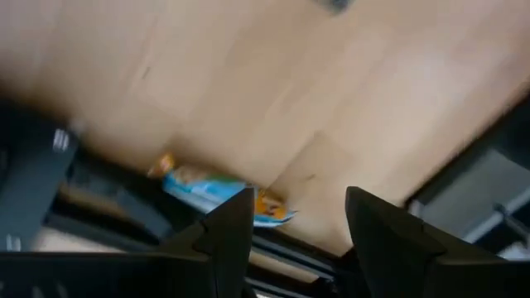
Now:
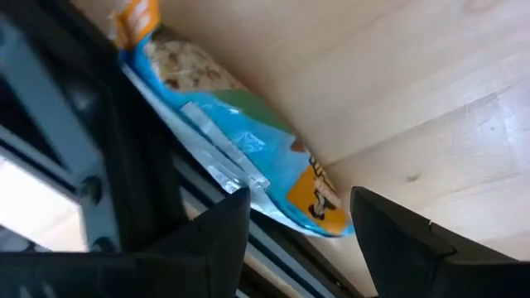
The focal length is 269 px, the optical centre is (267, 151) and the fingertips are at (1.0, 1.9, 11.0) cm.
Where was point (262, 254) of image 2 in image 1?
[259, 248]
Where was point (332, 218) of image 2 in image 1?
[278, 212]
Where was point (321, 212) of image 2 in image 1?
[271, 211]
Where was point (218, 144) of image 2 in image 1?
[213, 200]
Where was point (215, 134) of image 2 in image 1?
[210, 196]
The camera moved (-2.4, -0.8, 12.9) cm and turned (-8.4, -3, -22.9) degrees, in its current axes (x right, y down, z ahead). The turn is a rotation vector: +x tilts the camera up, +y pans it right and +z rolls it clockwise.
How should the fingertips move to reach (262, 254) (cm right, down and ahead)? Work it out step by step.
In image 1: (259, 248)
Lens distortion: small
With the camera's turn undone = (259, 248) rotated by (8.4, 3, 22.9) degrees = (245, 199)
Disparity in y = 199 - 254 = -55 px
Pixels from centre = 199 - 151 = 48 px
Depth = (focal length × move down - pixels from centre × move ahead) / disparity = (269 × (-0.8) - 48 × 12.9) / (-55) = (-215.2 - 619.2) / (-55) = -834.4 / (-55) = 15.2 cm
Right of the camera = (x - centre x) × depth / focal length = (262 - 267) × 15.2 / 269 = -0.3 cm
Down from the camera = (y - centre y) × depth / focal length = (254 - 151) × 15.2 / 269 = 5.8 cm
Offset = (right, down, depth) - fingertips = (-0.3, 5.8, 15.2) - (1.0, 1.9, 11.0) = (-1.3, 3.9, 4.2) cm
Between the fingers? no
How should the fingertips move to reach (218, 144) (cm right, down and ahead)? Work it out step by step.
In image 1: (213, 200)
Lens distortion: small
With the camera's turn undone = (213, 200) rotated by (8.4, 3, 22.9) degrees = (221, 139)
Disparity in y = 139 - 144 = -5 px, too small to triangulate
Depth ≈ 9.3 cm
Right of the camera = (x - centre x) × depth / focal length = (218 - 267) × 9.3 / 269 = -1.7 cm
Down from the camera = (y - centre y) × depth / focal length = (144 - 151) × 9.3 / 269 = -0.2 cm
Offset = (right, down, depth) - fingertips = (-1.7, -0.2, 9.3) - (1.0, 1.9, 11.0) = (-2.7, -2.1, -1.7) cm
Between the fingers? no
